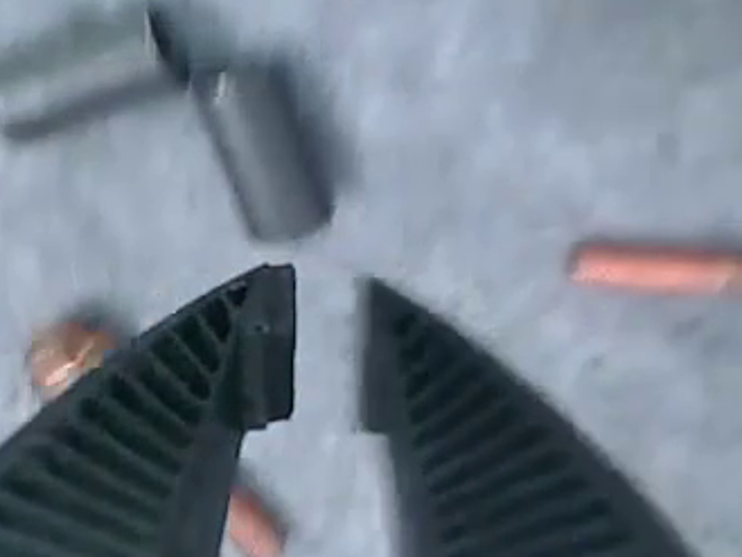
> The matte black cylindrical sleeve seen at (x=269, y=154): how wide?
17 mm.
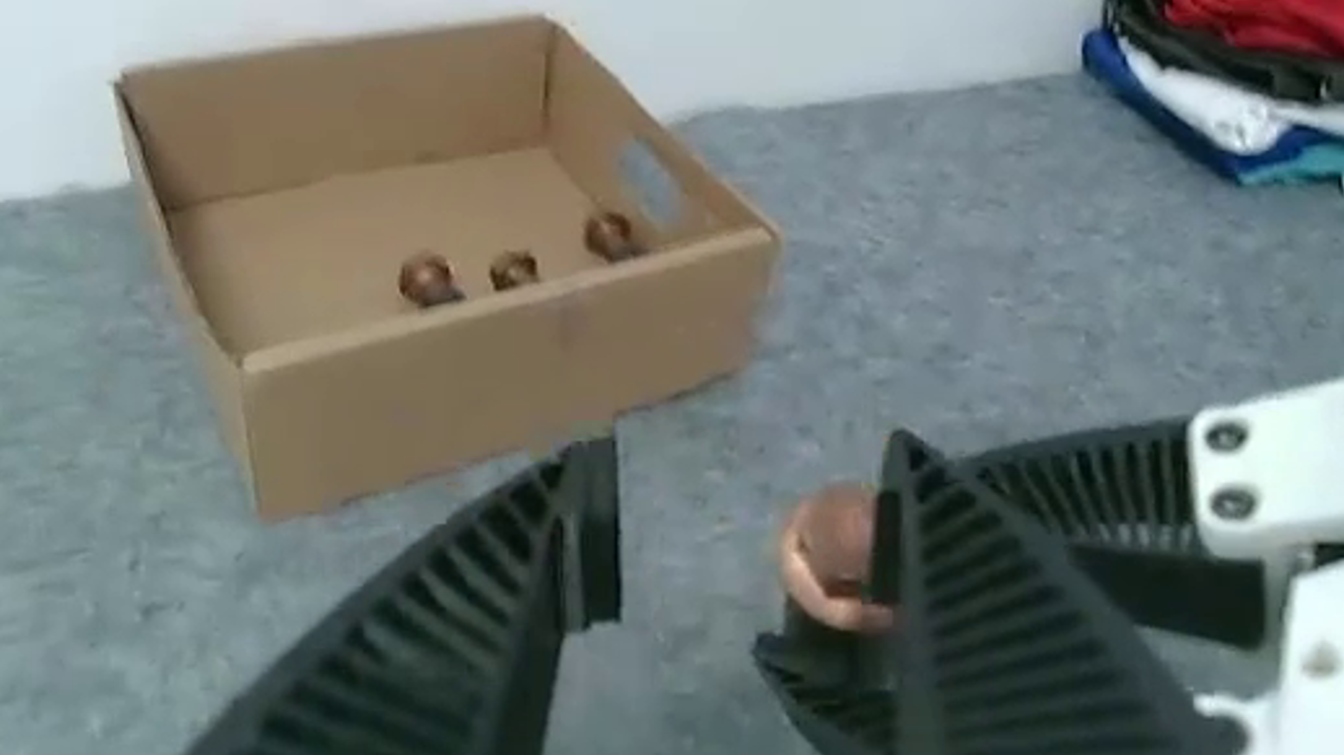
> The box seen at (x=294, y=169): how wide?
202 mm.
